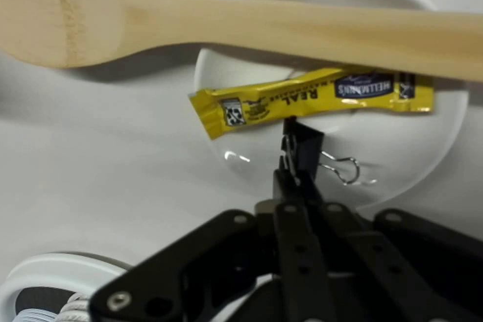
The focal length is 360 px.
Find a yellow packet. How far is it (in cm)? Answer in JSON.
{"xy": [315, 99], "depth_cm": 16.7}
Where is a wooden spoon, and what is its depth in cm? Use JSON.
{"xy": [256, 20], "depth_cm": 14.5}
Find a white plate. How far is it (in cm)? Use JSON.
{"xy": [403, 147], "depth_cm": 17.0}
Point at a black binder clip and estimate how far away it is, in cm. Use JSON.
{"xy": [309, 147], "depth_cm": 16.4}
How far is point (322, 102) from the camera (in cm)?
16.6
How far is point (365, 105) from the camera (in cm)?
16.1
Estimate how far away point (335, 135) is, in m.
0.180
